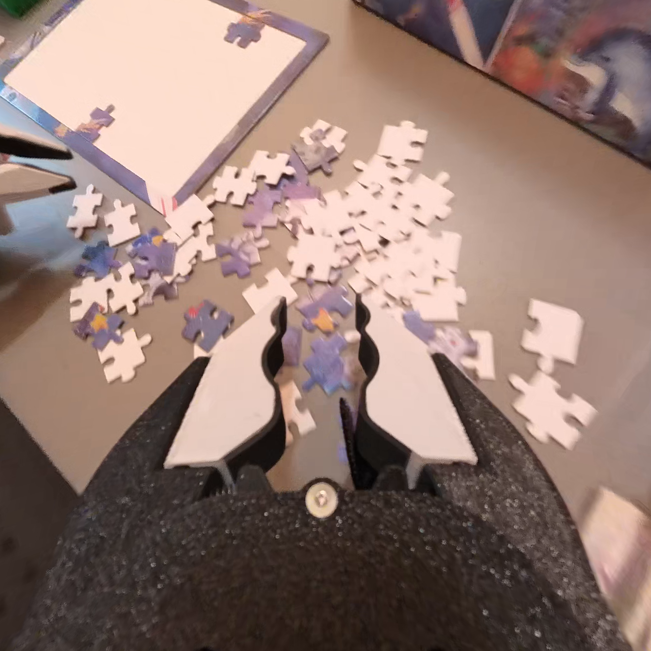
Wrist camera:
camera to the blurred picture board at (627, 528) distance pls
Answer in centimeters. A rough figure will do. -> Looks like 14 cm.
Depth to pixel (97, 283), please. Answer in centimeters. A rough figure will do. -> It's 21 cm away.
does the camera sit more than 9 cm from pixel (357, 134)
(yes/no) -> Yes
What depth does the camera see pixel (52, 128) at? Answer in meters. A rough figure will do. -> Around 0.26 m.
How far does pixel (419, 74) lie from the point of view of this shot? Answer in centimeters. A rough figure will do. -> 22 cm or so.
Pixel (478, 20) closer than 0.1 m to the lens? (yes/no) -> No
